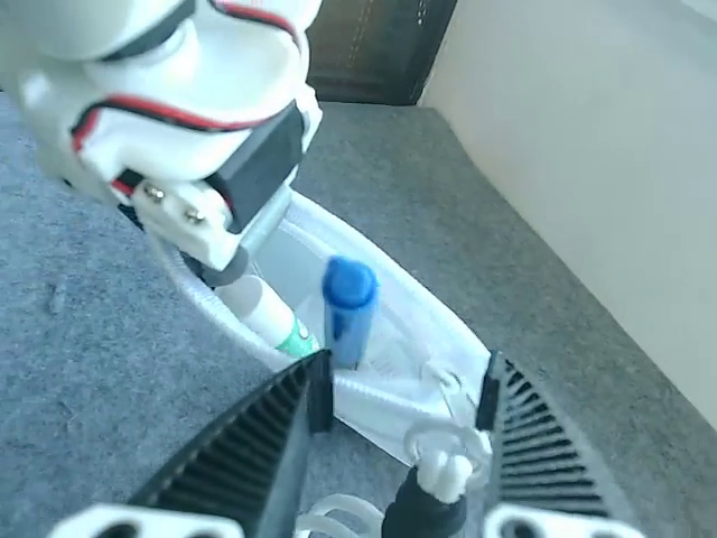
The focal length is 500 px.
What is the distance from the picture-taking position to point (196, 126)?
0.379ft

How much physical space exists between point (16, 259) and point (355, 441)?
0.814 ft

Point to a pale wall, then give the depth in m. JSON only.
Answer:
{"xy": [583, 168], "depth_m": 0.504}

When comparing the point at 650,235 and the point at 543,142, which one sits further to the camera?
the point at 543,142

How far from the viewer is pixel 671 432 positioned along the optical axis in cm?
40.2

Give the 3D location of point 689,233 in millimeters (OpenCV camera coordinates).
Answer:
(266, -30, 423)

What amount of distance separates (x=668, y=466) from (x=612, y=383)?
0.071 m

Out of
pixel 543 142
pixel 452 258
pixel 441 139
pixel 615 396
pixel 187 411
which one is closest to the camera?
pixel 187 411

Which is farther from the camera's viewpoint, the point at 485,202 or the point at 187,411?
the point at 485,202

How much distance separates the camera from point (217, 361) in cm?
31.7

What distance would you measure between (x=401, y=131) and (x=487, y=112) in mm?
106

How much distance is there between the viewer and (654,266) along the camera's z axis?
17.74 inches

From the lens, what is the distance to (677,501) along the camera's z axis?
358mm

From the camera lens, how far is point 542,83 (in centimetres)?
53.7

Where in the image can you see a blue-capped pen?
[350,304]

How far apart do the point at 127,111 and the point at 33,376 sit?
22.8cm

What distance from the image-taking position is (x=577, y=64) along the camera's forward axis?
49.9 centimetres

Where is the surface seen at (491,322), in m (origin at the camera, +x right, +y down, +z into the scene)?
(0.102, 0.045, 0.431)

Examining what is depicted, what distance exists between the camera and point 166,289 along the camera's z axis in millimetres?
344
